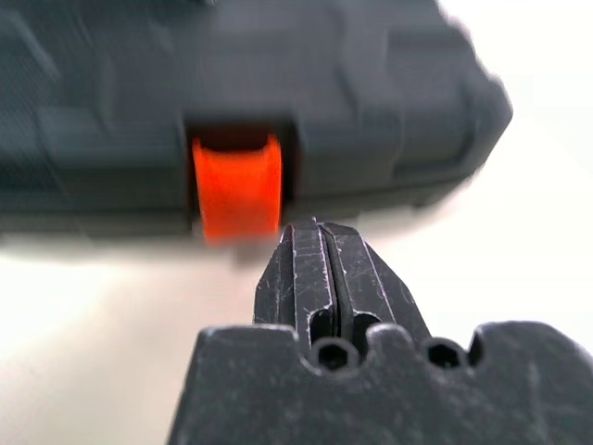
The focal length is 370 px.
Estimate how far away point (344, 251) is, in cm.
7.6
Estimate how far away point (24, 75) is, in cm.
11.3
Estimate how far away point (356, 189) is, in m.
0.142
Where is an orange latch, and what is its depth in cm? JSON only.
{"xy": [239, 184], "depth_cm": 11.6}
